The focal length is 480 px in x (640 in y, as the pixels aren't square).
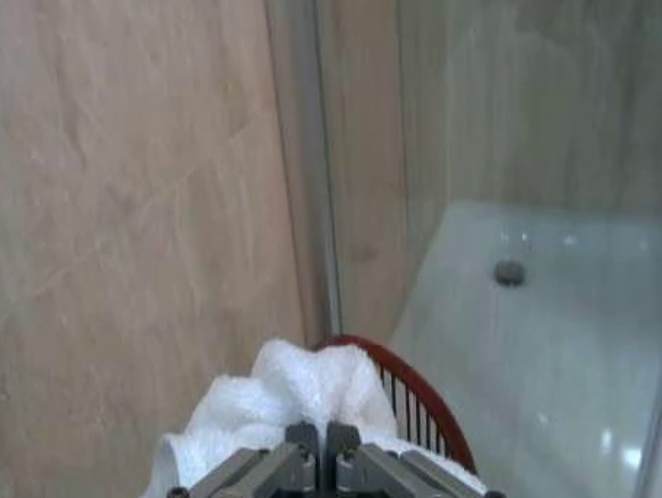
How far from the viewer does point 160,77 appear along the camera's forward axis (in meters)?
0.337

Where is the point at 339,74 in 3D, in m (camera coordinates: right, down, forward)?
(0.009, -0.133, 0.491)

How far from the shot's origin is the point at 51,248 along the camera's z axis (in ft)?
0.889

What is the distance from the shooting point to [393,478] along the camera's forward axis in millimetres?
140

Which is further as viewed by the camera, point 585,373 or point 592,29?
point 585,373

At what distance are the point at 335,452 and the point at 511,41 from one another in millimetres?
360

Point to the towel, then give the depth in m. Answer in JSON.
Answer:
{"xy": [290, 393], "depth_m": 0.197}

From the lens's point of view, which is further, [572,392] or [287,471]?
[572,392]

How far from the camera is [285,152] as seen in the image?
496 millimetres

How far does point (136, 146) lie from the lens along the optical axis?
1.054 feet

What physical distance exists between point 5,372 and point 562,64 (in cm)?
45.6

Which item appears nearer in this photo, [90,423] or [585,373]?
[90,423]

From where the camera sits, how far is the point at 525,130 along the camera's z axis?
1.485ft

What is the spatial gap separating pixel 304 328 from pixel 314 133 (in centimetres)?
17.2

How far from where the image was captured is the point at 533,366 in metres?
0.522

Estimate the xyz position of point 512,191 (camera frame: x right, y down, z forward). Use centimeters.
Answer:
(17.6, -4.1, 47.2)

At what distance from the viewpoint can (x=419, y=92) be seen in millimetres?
475

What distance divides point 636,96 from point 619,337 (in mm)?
175
